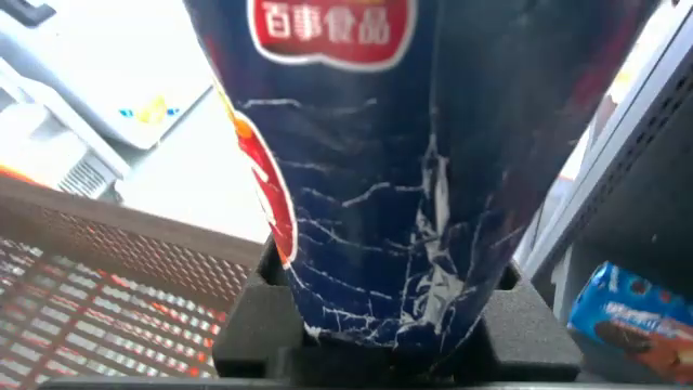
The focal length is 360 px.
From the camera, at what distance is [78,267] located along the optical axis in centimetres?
34.7

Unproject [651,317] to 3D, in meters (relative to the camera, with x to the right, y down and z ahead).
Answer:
(0.353, 0.136, 0.404)

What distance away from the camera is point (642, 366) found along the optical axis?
0.423 metres

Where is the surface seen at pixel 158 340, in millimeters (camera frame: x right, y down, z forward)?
(-156, 118, 293)

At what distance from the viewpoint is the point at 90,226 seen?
29.2 centimetres

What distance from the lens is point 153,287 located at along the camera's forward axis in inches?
12.60

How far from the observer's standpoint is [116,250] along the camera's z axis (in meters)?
0.311

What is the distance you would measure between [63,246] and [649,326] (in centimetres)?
64.3

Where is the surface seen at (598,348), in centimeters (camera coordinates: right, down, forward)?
(31.9, 18.7, 44.2)

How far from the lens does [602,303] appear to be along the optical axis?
42.8 centimetres

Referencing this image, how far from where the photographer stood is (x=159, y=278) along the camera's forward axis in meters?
0.320

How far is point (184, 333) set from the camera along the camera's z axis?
292mm

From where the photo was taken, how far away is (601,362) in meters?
0.436

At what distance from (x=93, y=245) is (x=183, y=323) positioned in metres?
0.116
